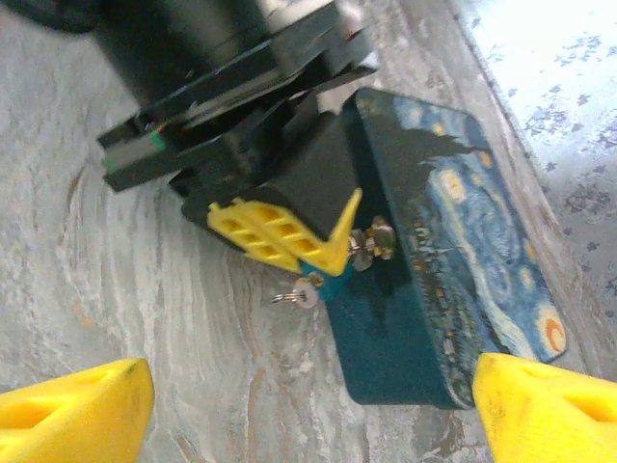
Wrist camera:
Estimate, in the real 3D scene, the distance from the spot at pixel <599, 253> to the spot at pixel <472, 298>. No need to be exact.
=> 403 millimeters.
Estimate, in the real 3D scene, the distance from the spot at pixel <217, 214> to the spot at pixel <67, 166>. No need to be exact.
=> 91 millimeters.
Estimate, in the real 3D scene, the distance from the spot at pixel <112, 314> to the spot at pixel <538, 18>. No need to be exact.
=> 587 millimeters.
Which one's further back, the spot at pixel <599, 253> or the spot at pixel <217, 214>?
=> The spot at pixel <599, 253>.
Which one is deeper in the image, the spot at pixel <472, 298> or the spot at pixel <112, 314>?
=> The spot at pixel <472, 298>.
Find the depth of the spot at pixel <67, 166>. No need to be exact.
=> 180 millimeters.
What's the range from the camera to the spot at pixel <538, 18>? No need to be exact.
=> 482 millimeters.
